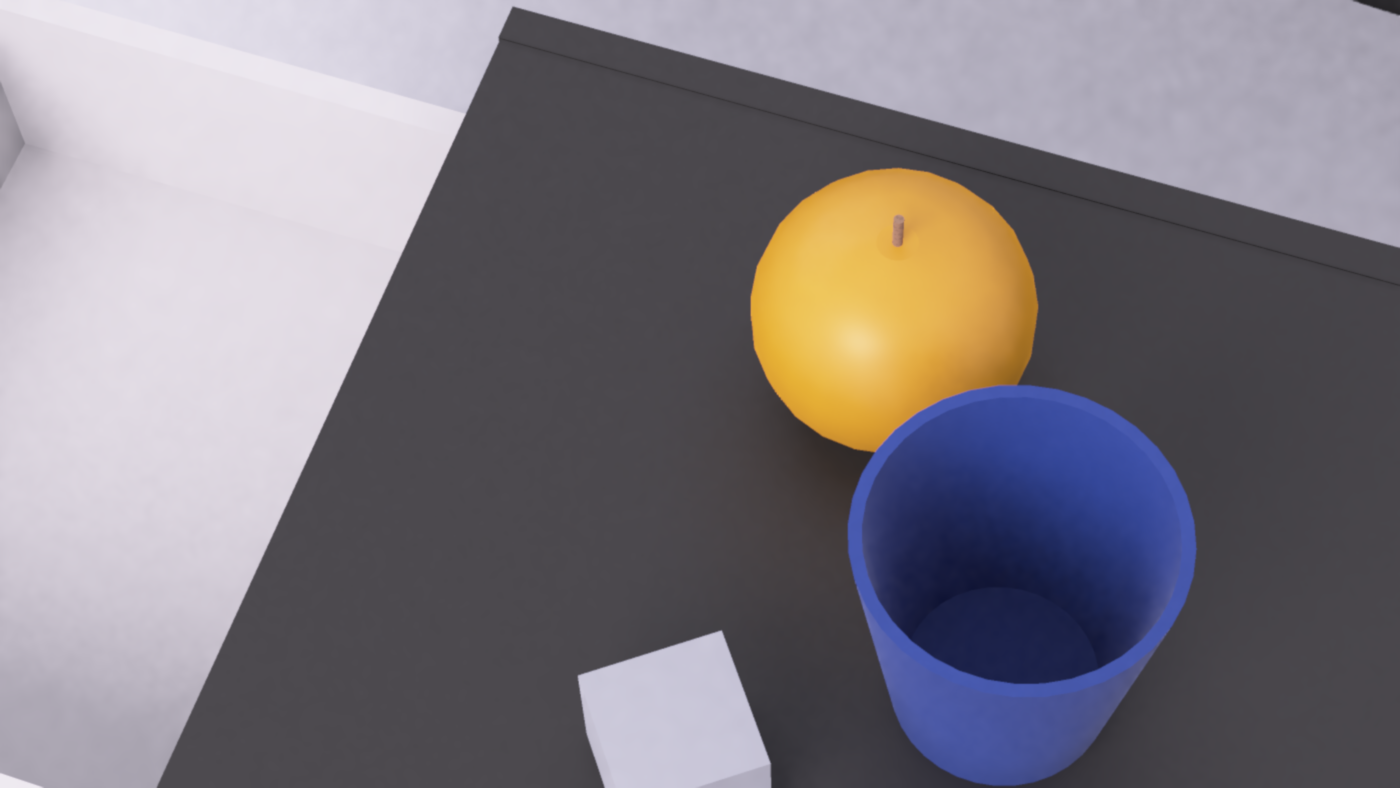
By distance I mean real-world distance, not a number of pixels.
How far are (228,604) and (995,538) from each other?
9.66 inches

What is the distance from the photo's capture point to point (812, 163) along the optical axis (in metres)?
0.799

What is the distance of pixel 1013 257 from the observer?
0.724 meters

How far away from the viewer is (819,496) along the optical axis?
0.753 m

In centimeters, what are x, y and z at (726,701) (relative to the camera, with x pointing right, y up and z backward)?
(0.6, -6.9, -69.0)

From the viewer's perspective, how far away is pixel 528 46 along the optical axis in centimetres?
82.0

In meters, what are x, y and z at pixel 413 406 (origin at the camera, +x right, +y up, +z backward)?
(-0.072, -0.003, -0.768)

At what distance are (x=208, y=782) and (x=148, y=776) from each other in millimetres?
118

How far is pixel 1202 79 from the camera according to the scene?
3.960 ft

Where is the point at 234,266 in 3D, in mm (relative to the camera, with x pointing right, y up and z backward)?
(-138, 38, -910)

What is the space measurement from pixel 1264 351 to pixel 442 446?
20.7 centimetres

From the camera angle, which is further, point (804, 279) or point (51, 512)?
point (51, 512)

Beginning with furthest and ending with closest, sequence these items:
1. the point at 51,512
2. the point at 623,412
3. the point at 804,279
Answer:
the point at 51,512 → the point at 623,412 → the point at 804,279

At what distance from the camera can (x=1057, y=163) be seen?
79.7 centimetres

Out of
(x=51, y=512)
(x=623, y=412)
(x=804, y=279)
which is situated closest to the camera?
(x=804, y=279)

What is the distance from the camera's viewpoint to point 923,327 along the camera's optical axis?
0.708 metres

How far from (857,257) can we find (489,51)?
535mm

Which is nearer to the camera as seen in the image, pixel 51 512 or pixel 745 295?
pixel 745 295

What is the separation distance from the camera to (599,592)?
0.742 m

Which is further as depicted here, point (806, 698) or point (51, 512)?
point (51, 512)

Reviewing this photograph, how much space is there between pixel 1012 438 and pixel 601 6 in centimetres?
57.9

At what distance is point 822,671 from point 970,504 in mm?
58

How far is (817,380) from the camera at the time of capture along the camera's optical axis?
0.718 meters
